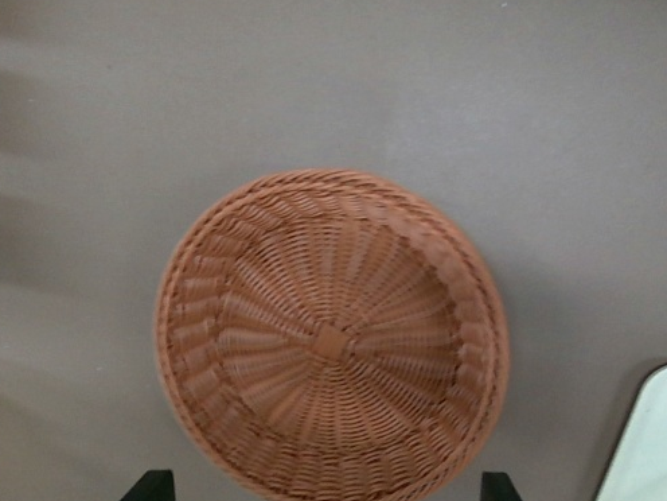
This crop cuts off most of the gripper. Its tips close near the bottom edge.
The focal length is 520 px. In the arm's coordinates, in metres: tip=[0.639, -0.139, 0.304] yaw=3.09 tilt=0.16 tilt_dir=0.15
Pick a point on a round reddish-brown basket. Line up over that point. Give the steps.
Round reddish-brown basket: at (332, 329)
Going straight down, the gripper lands at: (406, 308)
Offset right in the picture ≈ -0.063 m
Offset up in the picture ≈ -0.018 m
Picture right, in the arm's axes = (cos(yaw), sin(yaw)) = (cos(3.09), sin(3.09)) = (-0.999, 0.052)
Picture up, in the arm's axes = (-sin(yaw), cos(yaw)) = (-0.052, -0.999)
Move = offset right * picture right + offset up * picture up = -0.063 * (-0.999, 0.052) + (-0.018) * (-0.052, -0.999) = (0.064, 0.015) m
Target = tip + move = (0.639, -0.139) + (0.064, 0.015) = (0.703, -0.124) m
Distance to move = sqrt(0.064^2 + 0.015^2) = 0.066 m
Lined up before moving (within 0.02 m)? 0.066 >= 0.02, so no
